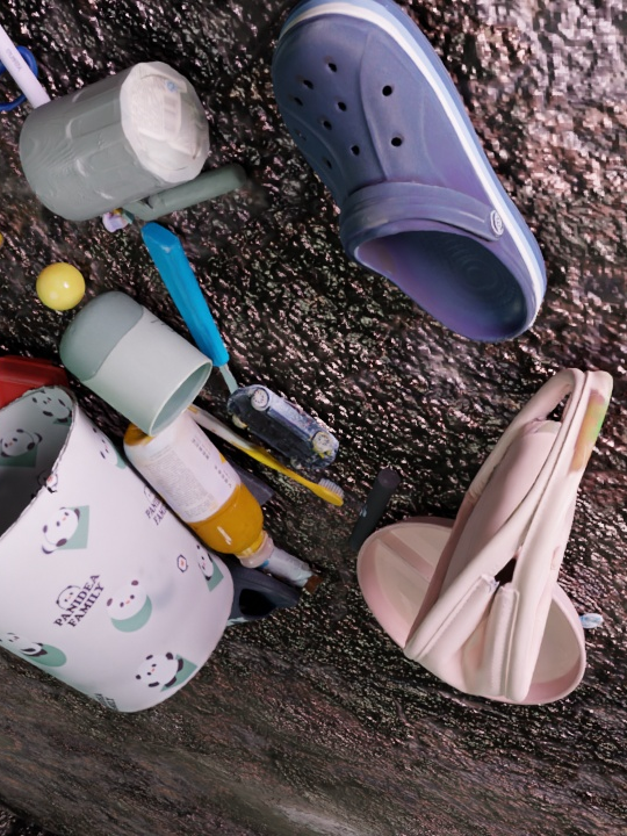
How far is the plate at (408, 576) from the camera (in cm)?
98.6
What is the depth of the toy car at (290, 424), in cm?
91.9
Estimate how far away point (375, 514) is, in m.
0.964
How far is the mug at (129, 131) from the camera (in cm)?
72.5
